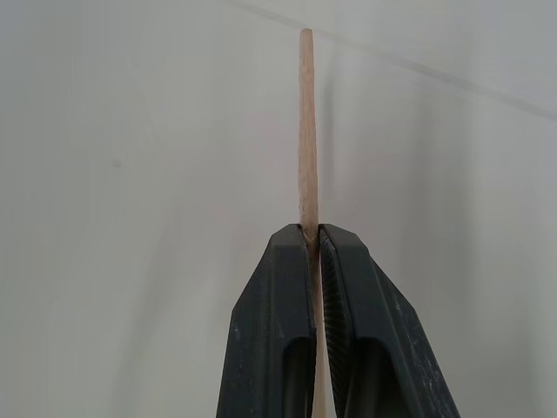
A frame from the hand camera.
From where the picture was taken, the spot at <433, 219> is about 151 millimetres away.
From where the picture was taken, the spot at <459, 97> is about 172 millimetres away.
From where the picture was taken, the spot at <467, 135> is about 166 millimetres away.
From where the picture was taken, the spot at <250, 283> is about 71 millimetres away.
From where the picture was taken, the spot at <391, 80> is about 173 millimetres away.
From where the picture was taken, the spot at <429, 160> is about 161 millimetres away.
